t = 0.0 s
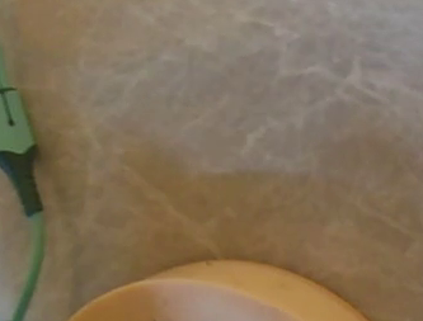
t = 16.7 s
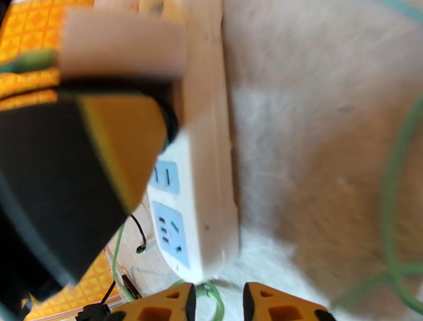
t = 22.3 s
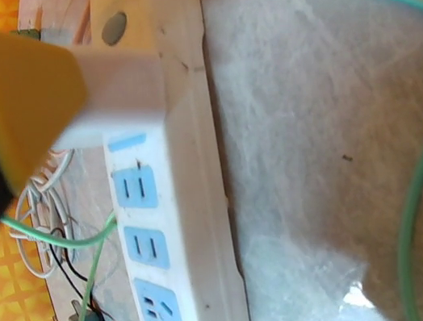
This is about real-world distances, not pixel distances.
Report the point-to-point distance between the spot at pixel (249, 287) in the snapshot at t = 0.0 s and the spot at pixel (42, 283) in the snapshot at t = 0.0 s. ~8.1cm
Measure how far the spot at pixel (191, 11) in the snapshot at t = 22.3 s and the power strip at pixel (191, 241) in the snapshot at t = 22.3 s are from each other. It comes to 8.9cm.
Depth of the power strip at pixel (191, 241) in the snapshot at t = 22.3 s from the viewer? Around 12.2cm.
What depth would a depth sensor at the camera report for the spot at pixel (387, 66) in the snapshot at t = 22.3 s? The depth is 8.1cm.
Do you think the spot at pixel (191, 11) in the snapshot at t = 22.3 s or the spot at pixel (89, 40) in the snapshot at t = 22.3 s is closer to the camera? It looks like the spot at pixel (191, 11) in the snapshot at t = 22.3 s is nearer.
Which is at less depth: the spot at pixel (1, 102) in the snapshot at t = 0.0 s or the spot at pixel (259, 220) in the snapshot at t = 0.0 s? Closer: the spot at pixel (259, 220) in the snapshot at t = 0.0 s
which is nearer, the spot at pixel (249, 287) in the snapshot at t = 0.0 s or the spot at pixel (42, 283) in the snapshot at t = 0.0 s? The spot at pixel (249, 287) in the snapshot at t = 0.0 s is closest.
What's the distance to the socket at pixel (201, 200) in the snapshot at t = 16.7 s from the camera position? I'd say 10.1cm.
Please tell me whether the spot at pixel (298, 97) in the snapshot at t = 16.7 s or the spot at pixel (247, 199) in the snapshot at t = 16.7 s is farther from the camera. The farther one is the spot at pixel (247, 199) in the snapshot at t = 16.7 s.
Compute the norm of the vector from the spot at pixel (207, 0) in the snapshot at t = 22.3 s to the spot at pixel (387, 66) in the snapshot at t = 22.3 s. Approximately 8.0cm.
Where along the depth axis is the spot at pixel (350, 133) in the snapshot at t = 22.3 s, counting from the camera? Its depth is about 9.3cm.
